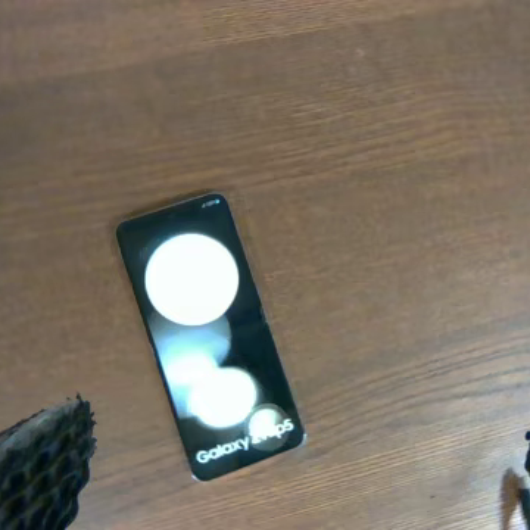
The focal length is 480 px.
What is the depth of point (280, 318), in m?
0.304
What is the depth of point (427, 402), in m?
0.308
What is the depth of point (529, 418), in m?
0.314
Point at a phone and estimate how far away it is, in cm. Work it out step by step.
Position in the image: (237, 420)
Opposite edges: (166, 208), (252, 462)
Size in pixels = √((252 − 166)² + (462 − 208)²) = 268 px
True size ≈ 16.4 cm
Distance from the camera = focal length × true size ÷ size in pixels = 480 × 16.4 ÷ 268 = 29.4 cm
